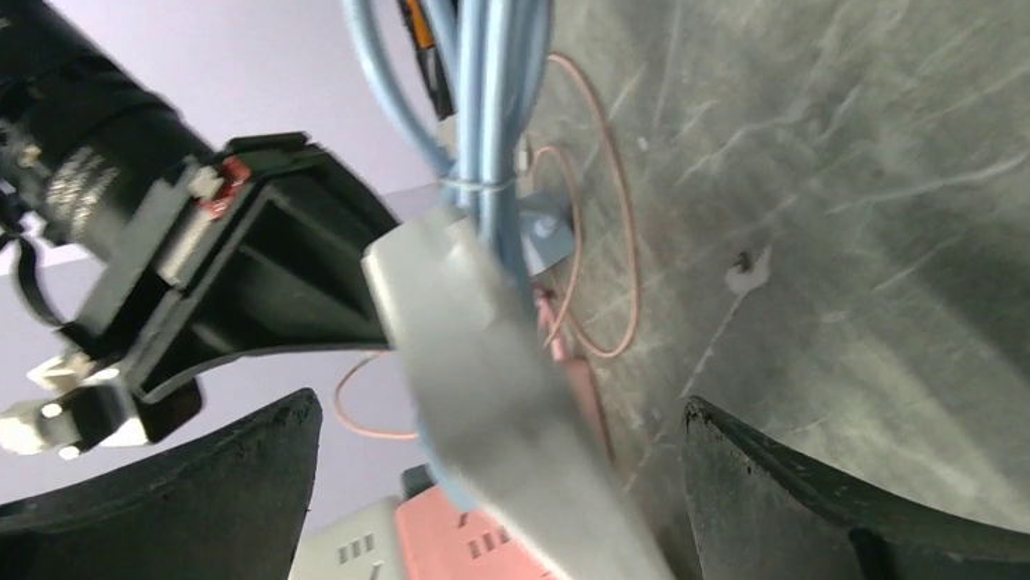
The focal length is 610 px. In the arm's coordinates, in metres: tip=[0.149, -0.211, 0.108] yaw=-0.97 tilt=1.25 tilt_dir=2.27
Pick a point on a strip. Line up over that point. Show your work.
Strip: at (521, 459)
Where the gripper would land: (849, 305)
Gap right in the picture ≈ 0.018 m, ignoring height (the point only appears left of the landing spot because of the viewpoint)
Gap up in the picture ≈ 0.008 m, ignoring height (the point only appears below the landing spot because of the viewpoint)
Picture right, in the arm's axes = (cos(yaw), sin(yaw)) = (cos(-0.97), sin(-0.97)) = (0.565, -0.825)
Picture up, in the arm's axes = (-sin(yaw), cos(yaw)) = (0.825, 0.565)
Move = gap right × picture right + gap up × picture up = 0.018 × (0.565, -0.825) + 0.008 × (0.825, 0.565) = (0.017, -0.010) m
New position = tip + move = (0.149, -0.211) + (0.017, -0.010) = (0.166, -0.221) m
Length of the move = √(0.017² + (-0.010)²) = 0.01972 m
Lined up to begin with (within 0.02 m)? 0.01972 < 0.02, so yes
